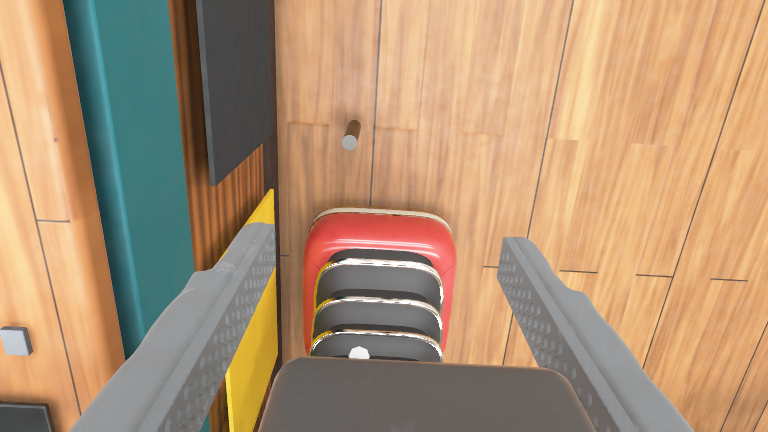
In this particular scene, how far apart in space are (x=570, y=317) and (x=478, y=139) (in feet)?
4.355

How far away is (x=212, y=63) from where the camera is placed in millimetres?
751

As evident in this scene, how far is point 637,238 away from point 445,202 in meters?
0.649

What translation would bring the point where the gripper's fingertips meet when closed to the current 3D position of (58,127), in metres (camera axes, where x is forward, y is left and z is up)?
(0.270, 0.310, 0.096)

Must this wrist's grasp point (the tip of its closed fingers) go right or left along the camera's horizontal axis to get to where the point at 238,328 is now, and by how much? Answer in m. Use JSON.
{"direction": "left", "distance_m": 0.040}

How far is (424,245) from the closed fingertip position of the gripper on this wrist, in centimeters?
111.5

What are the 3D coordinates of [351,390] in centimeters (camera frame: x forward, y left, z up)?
(4.4, 0.3, -1.7)

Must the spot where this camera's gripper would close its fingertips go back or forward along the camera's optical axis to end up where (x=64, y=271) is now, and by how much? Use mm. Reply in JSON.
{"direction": "forward", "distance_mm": 320}

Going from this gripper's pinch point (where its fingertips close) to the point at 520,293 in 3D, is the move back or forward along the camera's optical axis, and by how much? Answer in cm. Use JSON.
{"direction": "back", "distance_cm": 2.7}

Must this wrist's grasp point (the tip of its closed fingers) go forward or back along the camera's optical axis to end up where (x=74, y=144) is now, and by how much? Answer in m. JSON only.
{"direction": "forward", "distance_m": 0.289}

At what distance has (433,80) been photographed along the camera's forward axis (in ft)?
4.377

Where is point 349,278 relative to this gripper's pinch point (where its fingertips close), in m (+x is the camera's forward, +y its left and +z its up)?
(1.068, 0.094, -0.154)

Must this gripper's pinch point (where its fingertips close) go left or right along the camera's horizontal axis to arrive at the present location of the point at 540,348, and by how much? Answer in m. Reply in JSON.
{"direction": "right", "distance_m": 0.041}

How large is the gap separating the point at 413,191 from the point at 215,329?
1.363m

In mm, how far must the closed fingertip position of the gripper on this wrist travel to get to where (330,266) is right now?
1092

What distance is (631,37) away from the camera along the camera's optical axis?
50.91 inches

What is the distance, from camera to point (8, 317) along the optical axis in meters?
0.509

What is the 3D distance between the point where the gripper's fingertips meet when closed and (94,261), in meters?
0.461

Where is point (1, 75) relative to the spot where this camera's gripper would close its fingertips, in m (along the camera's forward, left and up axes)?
(0.247, 0.345, 0.139)

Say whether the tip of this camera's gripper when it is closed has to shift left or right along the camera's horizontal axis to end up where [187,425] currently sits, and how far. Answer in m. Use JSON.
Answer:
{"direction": "left", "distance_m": 0.040}
